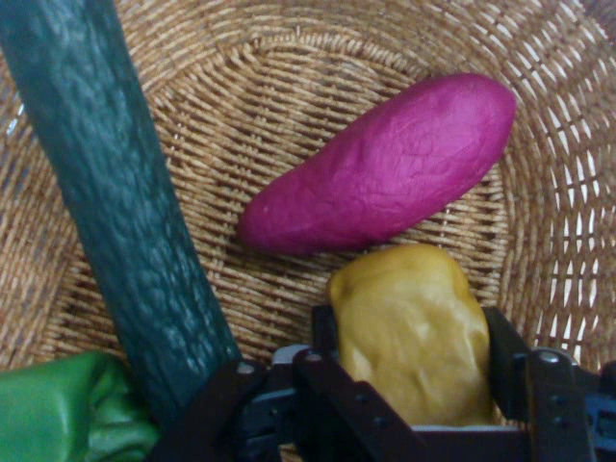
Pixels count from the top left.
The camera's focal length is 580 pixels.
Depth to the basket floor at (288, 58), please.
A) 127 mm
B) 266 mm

B

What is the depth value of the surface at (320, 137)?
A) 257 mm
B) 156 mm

A

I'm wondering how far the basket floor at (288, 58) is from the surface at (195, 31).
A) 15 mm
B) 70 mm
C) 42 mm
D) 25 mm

C

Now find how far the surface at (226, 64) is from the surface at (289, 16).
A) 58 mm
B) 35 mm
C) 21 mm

B

